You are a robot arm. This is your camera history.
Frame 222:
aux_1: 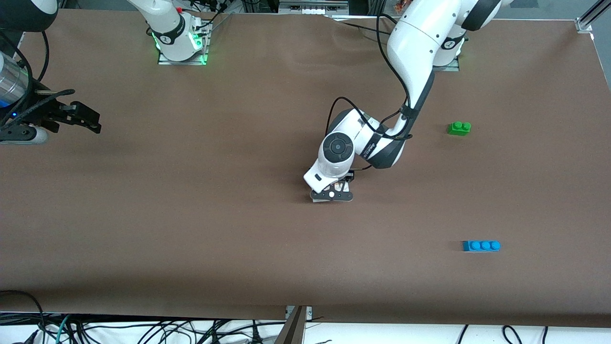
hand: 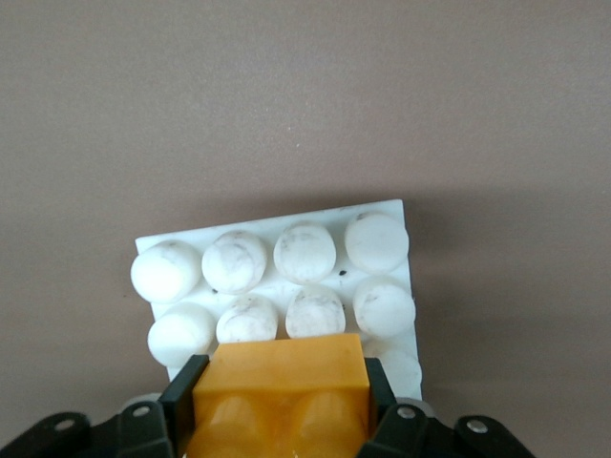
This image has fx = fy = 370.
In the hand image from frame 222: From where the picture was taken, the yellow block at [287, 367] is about 13.7 centimeters away.
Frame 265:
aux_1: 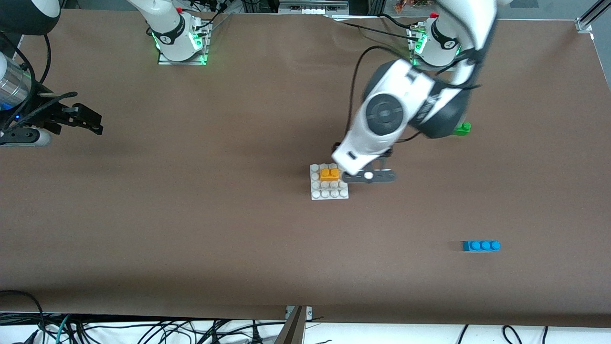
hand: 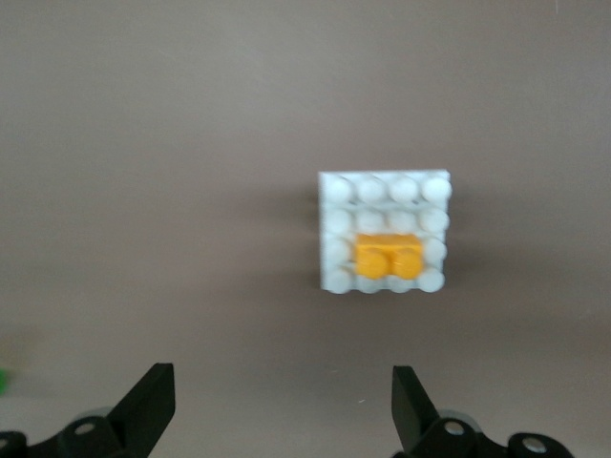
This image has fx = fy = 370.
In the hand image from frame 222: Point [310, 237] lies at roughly 15.9 centimeters from the camera.
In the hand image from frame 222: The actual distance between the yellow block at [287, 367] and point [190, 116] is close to 11.7 centimeters.
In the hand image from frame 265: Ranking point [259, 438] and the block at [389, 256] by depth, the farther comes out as point [259, 438].
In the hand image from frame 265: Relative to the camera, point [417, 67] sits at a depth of 35.2 centimeters.
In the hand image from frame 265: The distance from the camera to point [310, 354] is 44.0 centimeters.
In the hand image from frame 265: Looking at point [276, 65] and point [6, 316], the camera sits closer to point [276, 65].
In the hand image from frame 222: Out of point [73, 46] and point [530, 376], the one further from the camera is point [530, 376].
